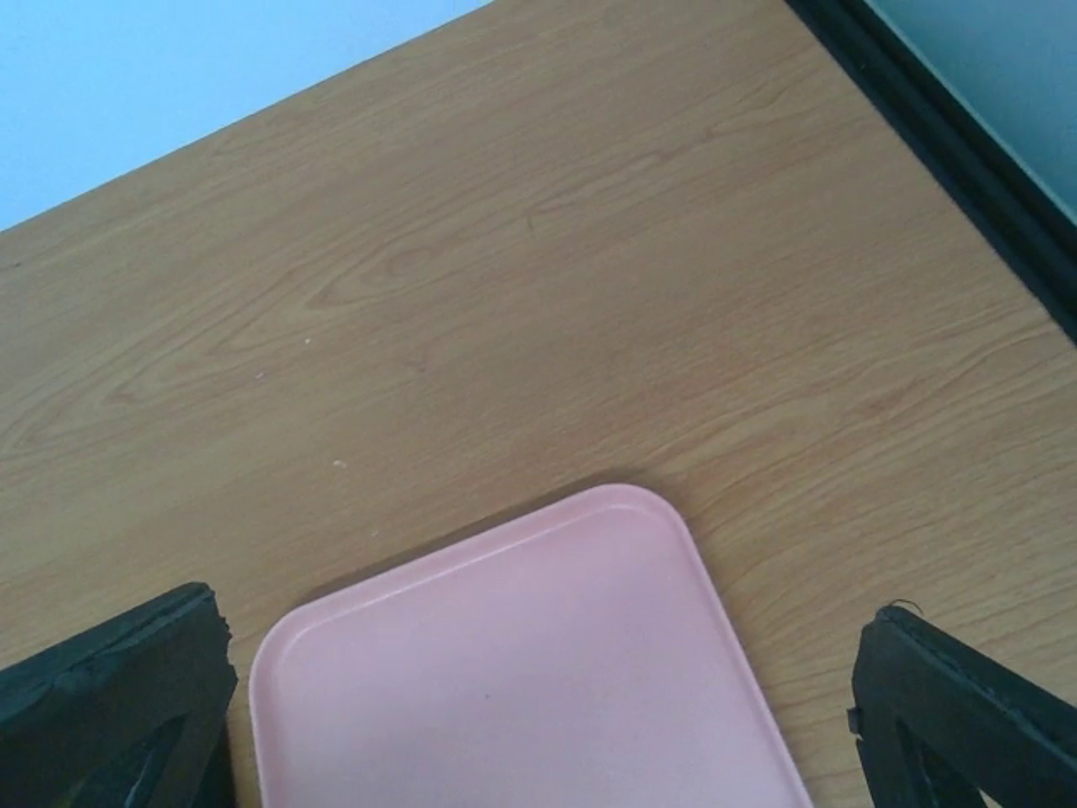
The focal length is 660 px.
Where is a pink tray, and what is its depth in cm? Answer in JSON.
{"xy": [551, 664], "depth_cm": 29.7}
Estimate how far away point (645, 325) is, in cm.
35.4
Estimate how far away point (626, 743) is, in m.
0.278
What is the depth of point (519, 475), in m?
0.337
